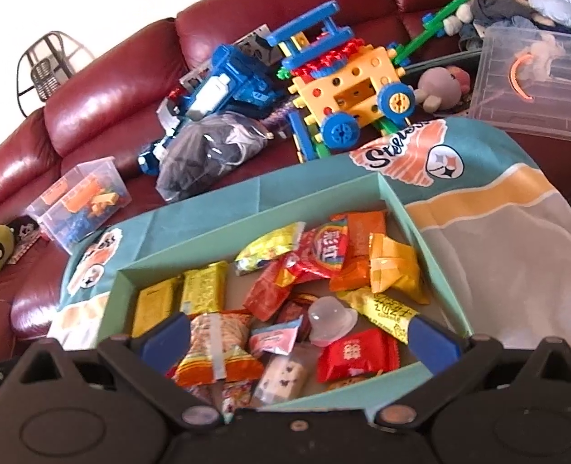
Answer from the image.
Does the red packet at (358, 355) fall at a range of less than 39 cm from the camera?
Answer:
yes
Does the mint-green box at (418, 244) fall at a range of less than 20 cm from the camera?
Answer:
no
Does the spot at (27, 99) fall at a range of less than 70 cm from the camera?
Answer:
no
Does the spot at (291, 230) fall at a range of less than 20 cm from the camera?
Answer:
no
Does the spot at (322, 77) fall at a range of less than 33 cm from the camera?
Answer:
no
